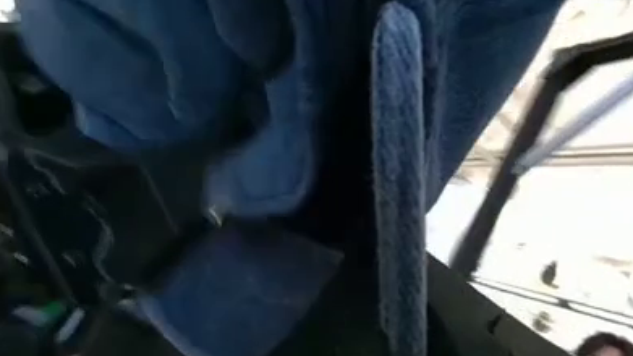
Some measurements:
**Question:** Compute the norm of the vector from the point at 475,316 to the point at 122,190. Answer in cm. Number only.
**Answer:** 13.6

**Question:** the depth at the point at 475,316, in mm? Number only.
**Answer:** 72

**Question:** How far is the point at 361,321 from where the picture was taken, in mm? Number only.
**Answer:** 71

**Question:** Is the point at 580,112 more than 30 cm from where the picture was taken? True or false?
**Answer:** true

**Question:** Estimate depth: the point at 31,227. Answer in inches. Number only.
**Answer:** 7.0

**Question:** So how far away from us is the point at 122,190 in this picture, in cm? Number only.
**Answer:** 17.7

